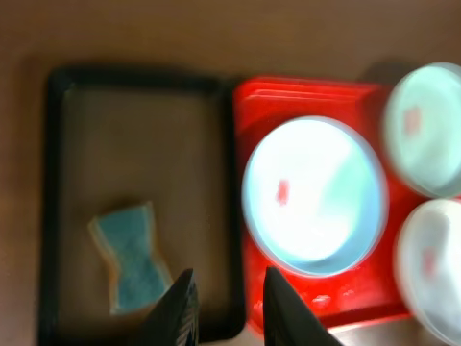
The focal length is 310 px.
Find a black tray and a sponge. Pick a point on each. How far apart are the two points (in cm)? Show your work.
Black tray: at (150, 83), depth ≈ 34.0 cm
Sponge: at (122, 232), depth ≈ 30.0 cm
Offset in the image plane ≈ 15.6 cm
Depth offset = 34.0 - 30.0 = 4.0 cm
Total distance = sqrt(offset in the image plane^2 + depth offset^2) = sqrt(15.6^2 + 4.0^2) = 16.1 cm
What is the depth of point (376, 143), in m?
0.436
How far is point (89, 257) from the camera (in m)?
0.306
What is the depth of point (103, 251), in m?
0.311
